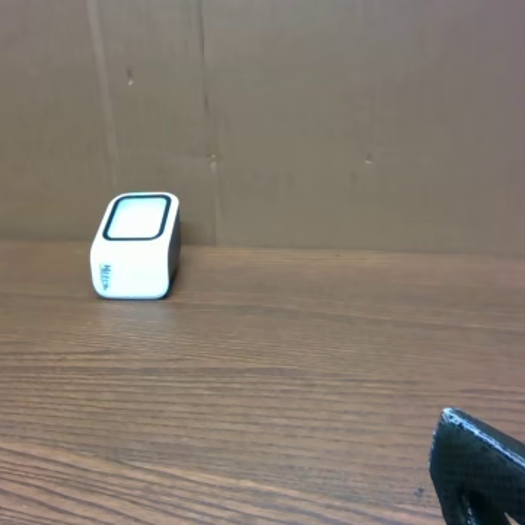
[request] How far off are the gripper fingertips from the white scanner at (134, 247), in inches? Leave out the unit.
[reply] 17
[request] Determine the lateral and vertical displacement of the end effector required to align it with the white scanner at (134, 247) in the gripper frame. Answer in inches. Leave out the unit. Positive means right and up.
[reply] [-3, -5]
